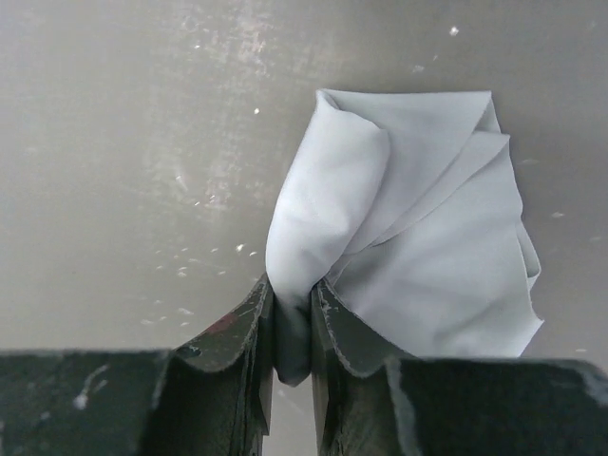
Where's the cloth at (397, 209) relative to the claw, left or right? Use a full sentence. Horizontally, the cloth is offset from the gripper to the right.
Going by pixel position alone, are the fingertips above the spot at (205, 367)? Yes.
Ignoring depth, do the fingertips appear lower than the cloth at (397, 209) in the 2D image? Yes.
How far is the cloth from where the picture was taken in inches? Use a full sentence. From where the picture was taken, the cloth is about 5.5 in away.
